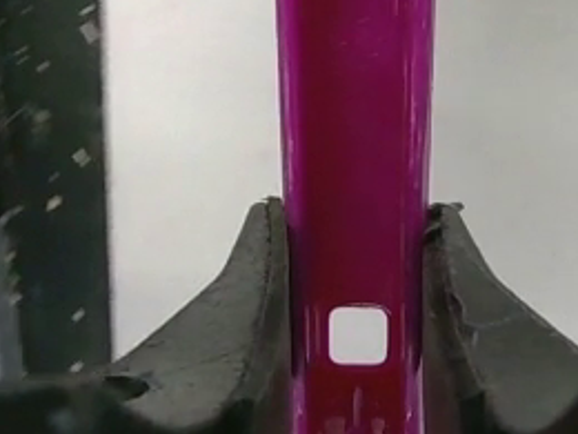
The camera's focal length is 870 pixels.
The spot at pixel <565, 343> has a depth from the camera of 8.7 cm.
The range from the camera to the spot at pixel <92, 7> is 26.7 cm.
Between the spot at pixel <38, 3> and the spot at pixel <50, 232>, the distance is 9.6 cm.
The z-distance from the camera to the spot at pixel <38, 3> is 26.8 cm.
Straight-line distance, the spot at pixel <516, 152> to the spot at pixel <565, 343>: 19.7 cm.
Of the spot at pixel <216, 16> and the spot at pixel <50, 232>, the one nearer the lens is the spot at pixel <216, 16>.
